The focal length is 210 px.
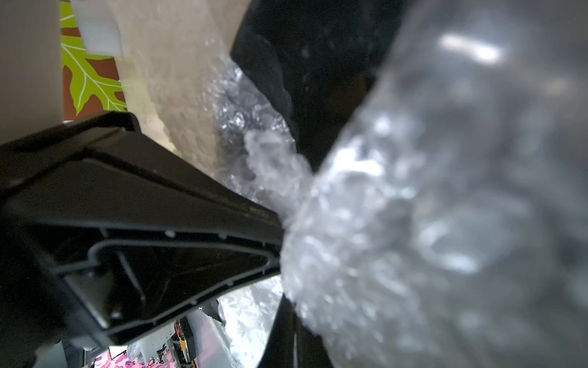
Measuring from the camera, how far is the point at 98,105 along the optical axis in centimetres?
49.5

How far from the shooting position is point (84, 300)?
0.061m

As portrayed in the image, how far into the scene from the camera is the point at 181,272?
0.087 m

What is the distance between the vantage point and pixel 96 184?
0.053 m

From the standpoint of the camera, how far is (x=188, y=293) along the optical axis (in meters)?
0.080

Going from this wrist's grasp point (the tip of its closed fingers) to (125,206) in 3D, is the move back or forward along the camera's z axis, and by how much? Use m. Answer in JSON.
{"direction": "back", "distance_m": 0.043}

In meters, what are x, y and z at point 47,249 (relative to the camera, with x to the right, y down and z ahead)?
(-0.058, 0.014, 0.048)

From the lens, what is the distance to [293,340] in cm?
6.6

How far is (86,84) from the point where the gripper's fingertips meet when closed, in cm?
65.9

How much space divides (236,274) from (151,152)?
0.170ft

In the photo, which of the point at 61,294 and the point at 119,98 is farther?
the point at 119,98

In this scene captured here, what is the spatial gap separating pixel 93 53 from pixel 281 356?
490 millimetres

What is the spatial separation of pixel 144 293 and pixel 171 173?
0.150 ft

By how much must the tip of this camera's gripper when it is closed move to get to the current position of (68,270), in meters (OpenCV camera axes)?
(-0.058, -0.030, -0.042)

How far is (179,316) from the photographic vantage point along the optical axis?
0.261 feet

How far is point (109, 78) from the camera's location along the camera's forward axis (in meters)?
0.494

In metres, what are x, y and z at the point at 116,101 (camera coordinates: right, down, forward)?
(-0.436, -0.190, 0.512)

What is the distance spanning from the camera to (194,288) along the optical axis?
81 millimetres

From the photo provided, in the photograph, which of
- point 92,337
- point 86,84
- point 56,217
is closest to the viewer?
point 56,217

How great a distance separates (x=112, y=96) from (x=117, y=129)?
599mm

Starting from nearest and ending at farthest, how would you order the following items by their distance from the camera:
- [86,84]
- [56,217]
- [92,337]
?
[56,217] → [92,337] → [86,84]

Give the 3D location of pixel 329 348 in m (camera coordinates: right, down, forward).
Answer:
(0.012, 0.049, 0.066)

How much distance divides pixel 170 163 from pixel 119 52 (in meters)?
0.425

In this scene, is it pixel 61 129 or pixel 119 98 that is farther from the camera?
pixel 119 98

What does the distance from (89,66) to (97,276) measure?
2.075 ft
